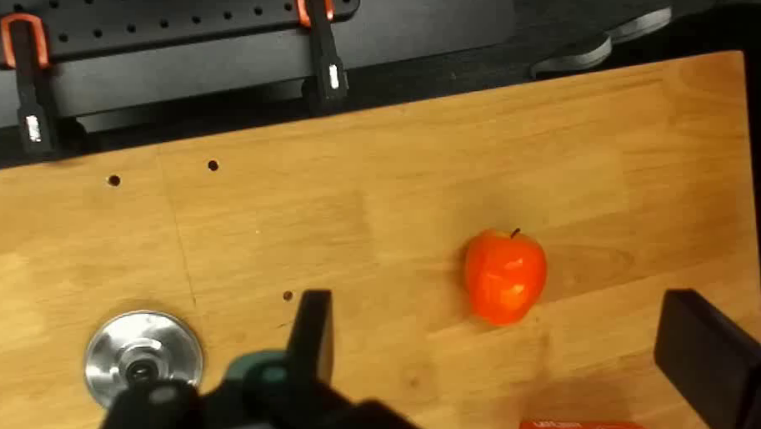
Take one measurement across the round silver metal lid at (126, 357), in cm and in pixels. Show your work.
Real span ≈ 9.1 cm
Opposite edges: (84, 368), (196, 340)
Apparent span = √((196 − 84)² + (368 − 340)²) = 115 px
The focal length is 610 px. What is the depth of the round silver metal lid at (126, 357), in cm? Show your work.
Depth = focal length × real span ÷ apparent span = 610 × 9.1 ÷ 115 = 48.3 cm
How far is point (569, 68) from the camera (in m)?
1.239
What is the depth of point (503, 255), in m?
0.531
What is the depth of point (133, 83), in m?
0.498
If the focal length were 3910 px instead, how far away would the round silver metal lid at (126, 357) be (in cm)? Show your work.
Depth = focal length × real span ÷ apparent span = 3910 × 9.1 ÷ 115 = 309.4 cm
